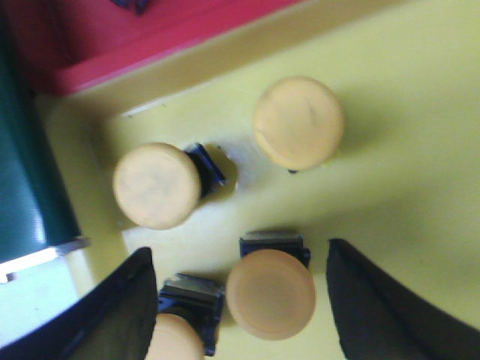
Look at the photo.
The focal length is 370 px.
What lateral offset separates the yellow tray near [406, 98] from the gripper's fingertips?
Answer:
right: 9.6 cm
How far must I push the gripper forward so the fingertips line up with the yellow tray near [406, 98]?
Answer:
approx. 12.5 cm
